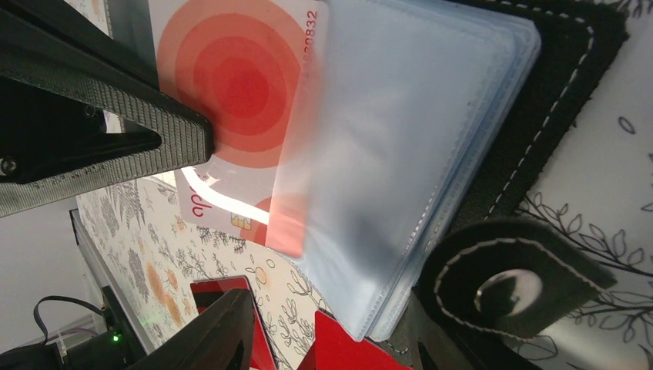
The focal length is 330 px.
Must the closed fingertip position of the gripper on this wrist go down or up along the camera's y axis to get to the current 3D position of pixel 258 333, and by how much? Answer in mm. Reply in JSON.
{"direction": "down", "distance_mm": 45}

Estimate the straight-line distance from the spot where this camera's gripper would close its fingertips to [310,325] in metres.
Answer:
0.056

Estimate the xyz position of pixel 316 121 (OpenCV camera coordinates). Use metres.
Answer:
(-0.004, -0.020, 0.098)

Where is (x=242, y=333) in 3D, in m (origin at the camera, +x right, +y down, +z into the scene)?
(-0.022, 0.037, 0.084)

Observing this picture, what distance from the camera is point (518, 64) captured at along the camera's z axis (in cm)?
6.1

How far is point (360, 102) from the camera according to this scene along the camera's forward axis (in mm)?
84

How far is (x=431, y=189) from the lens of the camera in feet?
0.255

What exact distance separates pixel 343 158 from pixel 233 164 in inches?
1.77

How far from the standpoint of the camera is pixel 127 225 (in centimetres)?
33.9

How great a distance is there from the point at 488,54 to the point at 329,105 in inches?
1.68

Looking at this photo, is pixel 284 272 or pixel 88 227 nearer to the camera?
pixel 284 272

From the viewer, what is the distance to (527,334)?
7.7 cm

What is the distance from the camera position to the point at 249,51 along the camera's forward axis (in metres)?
0.097

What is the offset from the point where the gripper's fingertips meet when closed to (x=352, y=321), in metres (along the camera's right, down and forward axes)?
(0.006, 0.009, 0.011)

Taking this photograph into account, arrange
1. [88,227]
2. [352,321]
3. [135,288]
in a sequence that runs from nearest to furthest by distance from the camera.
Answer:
[352,321] < [135,288] < [88,227]

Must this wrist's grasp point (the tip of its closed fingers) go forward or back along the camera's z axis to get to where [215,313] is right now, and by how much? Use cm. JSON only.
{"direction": "back", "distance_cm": 2.0}

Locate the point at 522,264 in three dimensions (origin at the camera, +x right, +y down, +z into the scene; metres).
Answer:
(0.043, 0.017, 0.073)

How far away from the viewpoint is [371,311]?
0.101 metres

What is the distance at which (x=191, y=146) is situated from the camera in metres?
0.109

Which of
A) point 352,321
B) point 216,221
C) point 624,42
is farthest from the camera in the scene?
point 216,221

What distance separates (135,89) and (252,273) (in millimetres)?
104

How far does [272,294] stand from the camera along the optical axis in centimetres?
16.1

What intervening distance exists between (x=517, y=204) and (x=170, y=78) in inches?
4.11

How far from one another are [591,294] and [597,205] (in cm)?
1.9

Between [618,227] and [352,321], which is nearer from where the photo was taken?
[618,227]

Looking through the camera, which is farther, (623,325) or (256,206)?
(256,206)
